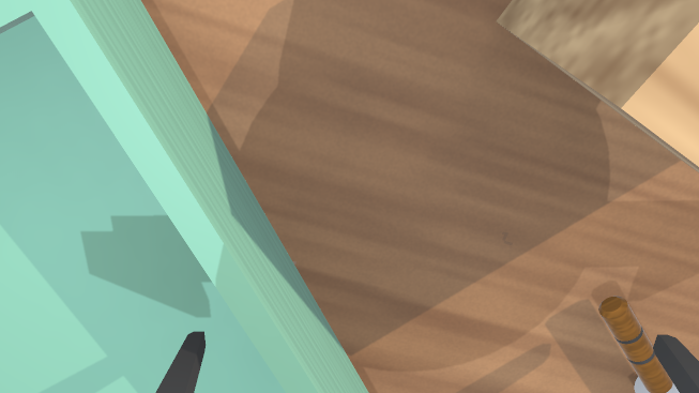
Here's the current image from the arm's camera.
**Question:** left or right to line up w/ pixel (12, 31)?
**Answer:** left

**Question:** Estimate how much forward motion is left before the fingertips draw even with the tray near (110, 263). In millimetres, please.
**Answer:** ~8 millimetres

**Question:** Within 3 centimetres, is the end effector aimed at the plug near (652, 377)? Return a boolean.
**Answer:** false

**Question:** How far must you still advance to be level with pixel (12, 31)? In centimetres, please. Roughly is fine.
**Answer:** ~1 centimetre

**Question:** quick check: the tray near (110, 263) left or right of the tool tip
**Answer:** left

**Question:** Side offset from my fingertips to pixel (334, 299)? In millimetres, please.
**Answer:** 20 millimetres left

